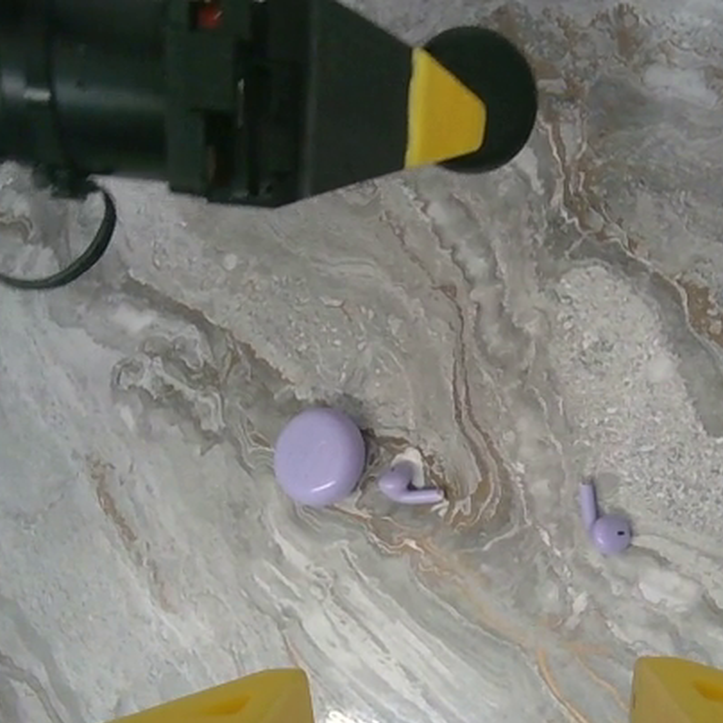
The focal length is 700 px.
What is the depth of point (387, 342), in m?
0.362
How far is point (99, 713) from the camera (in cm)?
39.7
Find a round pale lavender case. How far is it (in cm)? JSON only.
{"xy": [319, 457], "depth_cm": 34.2}
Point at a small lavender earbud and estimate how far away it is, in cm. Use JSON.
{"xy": [609, 532], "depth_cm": 29.0}
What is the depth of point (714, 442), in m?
0.287
